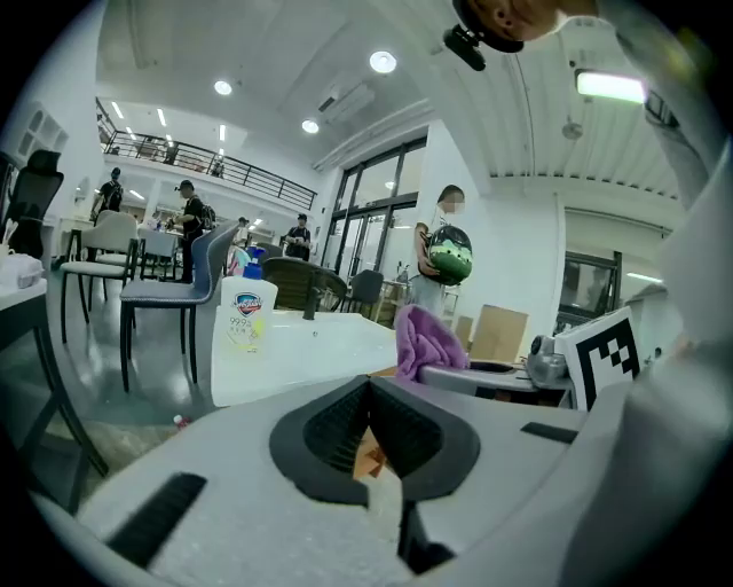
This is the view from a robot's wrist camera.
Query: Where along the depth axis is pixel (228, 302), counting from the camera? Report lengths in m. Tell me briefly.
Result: Around 0.23 m.
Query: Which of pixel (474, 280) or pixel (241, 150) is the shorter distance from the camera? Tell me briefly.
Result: It's pixel (474, 280).
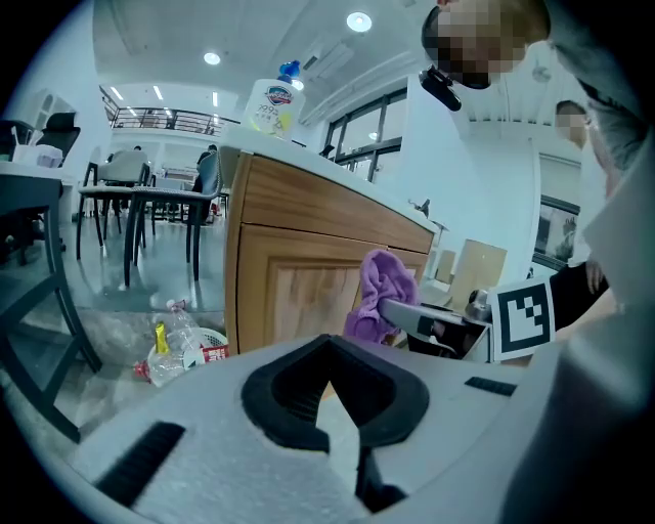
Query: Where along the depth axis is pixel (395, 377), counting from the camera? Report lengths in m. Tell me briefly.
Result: Around 0.06 m.
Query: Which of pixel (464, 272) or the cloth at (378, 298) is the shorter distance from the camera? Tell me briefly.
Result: It's the cloth at (378, 298).
